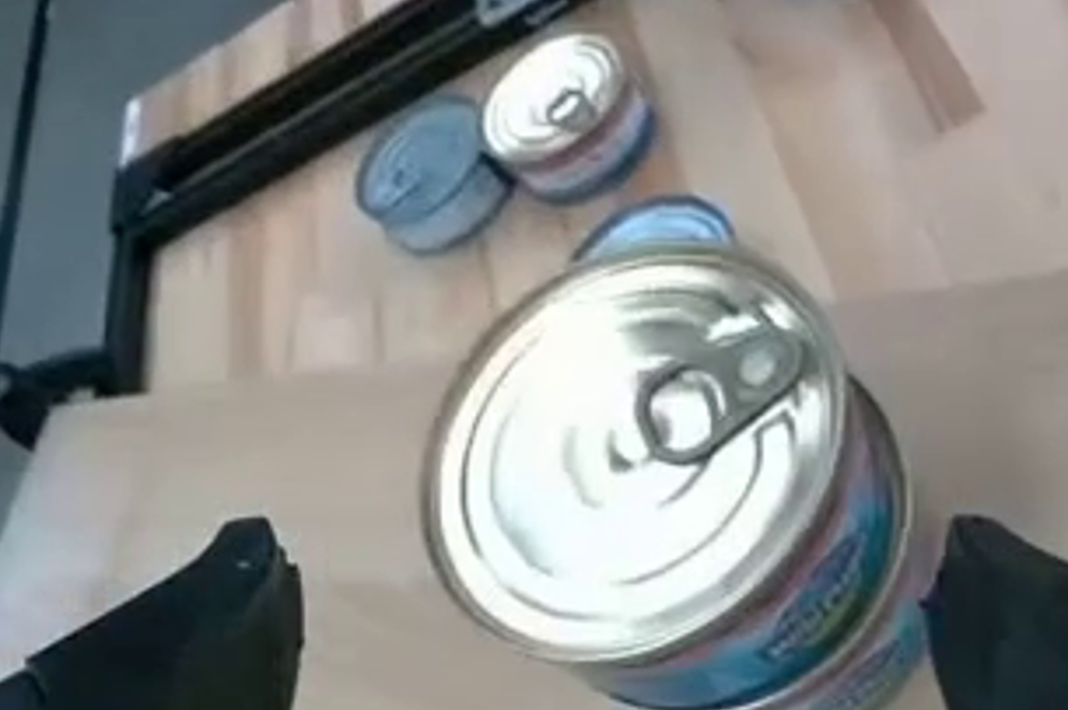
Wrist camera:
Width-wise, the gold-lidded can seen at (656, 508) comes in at 8.2 centimetres.
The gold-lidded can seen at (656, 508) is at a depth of 20.2 centimetres.
